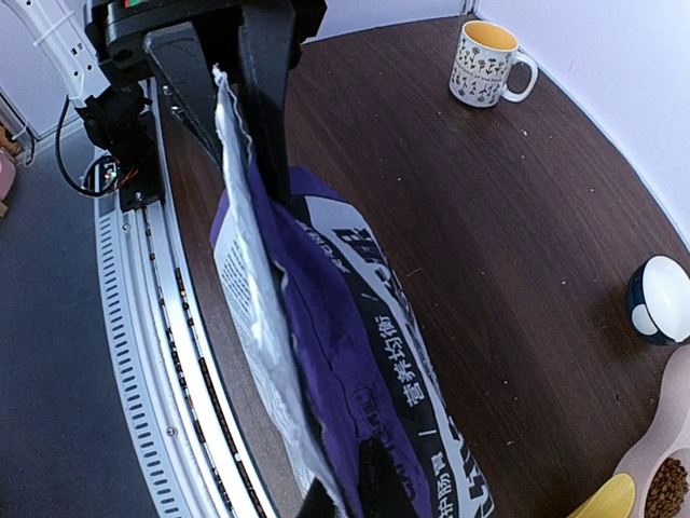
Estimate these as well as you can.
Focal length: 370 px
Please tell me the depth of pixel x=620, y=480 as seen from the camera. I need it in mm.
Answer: 257 mm.
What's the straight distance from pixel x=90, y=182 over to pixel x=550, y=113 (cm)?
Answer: 77.8 cm.
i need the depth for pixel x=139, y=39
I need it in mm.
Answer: 103 mm.
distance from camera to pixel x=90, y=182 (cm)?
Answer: 47.3 cm.
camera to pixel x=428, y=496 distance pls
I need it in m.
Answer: 0.092 m.
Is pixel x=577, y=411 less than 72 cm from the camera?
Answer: Yes.
